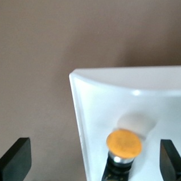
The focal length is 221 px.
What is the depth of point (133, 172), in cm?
27.2
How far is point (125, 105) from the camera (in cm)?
23.3
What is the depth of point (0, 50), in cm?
48.4
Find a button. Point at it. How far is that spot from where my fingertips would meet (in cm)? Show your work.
Where the fingertips would meet: at (97, 144), depth ≈ 16.4 cm
Button: at (123, 146), depth ≈ 23.6 cm
Forward = object depth − fingertip depth = 23.6 − 16.4 = 7.2 cm
Right of the fingertips ≈ 2.4 cm
Down from the fingertips ≈ 2.8 cm
Total distance = √(forward² + right² + down²) = √(7.2² + 2.4² + 2.8²) = 8.1 cm
